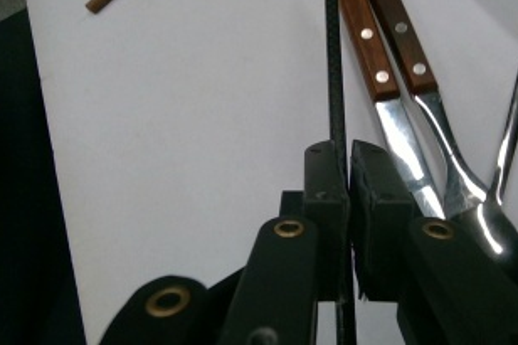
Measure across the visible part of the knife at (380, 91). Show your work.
True size ≈ 1.2 cm
Edge pixels: (370, 95), (395, 86)
Apparent size = √((395 - 370)² + (95 - 86)²) = 27 px
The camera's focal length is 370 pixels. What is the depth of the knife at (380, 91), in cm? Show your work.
Depth = focal length · true size / apparent size = 370 · 1.2 / 27 = 16.4 cm
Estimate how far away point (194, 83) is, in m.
0.191
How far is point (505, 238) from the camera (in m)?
0.133
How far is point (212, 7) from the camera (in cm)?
21.6
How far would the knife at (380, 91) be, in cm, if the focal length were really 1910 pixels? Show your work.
Depth = focal length · true size / apparent size = 1910 · 1.2 / 27 = 84.9 cm
